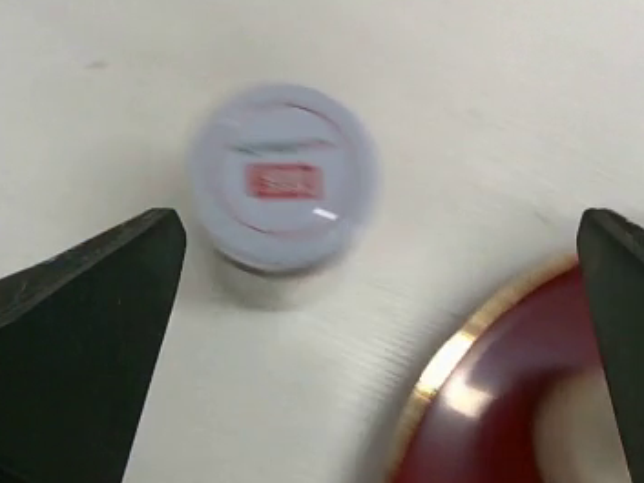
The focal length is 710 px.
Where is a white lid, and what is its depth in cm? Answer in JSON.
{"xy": [281, 164], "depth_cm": 22.8}
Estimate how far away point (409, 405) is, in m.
0.290
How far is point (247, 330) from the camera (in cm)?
29.8
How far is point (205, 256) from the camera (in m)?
0.306
